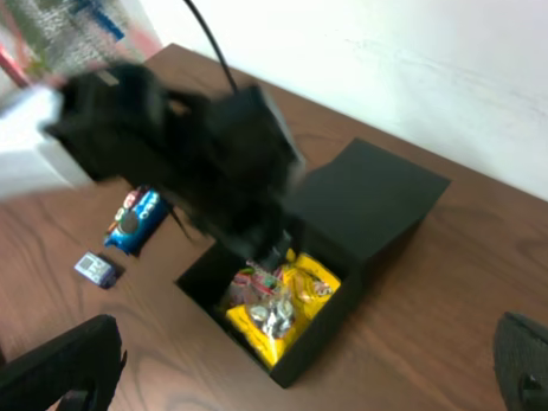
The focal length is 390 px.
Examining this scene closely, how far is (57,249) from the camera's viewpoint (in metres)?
0.77

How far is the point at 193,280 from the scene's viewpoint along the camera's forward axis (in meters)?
0.57

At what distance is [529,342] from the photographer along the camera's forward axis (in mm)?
77

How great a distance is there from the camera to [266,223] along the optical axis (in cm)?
39.3

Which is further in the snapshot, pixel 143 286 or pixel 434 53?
pixel 143 286

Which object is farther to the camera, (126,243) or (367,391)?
(126,243)

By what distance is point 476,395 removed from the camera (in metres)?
0.45

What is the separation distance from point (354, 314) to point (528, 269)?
0.832 feet

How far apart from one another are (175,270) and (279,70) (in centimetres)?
50.2

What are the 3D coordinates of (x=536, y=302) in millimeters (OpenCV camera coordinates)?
(351, 130, 486)

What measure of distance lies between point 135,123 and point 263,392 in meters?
0.40

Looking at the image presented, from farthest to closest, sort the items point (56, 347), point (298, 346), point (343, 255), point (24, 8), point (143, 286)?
point (24, 8), point (143, 286), point (343, 255), point (298, 346), point (56, 347)

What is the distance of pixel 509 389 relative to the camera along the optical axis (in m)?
0.09

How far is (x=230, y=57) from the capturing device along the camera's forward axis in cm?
99.8

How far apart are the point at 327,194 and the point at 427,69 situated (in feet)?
0.84

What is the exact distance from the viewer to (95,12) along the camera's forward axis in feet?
4.02

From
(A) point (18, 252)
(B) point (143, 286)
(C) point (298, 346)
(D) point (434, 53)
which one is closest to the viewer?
(C) point (298, 346)

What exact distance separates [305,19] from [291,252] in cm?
49.6

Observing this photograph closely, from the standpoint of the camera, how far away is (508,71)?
0.50 m

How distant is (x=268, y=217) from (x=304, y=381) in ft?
0.83

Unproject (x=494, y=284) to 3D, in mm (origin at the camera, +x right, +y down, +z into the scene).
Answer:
(309, 111, 515)

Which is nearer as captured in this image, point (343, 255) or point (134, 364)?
point (343, 255)

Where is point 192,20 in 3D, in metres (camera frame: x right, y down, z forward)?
(-0.215, -0.491, 1.030)
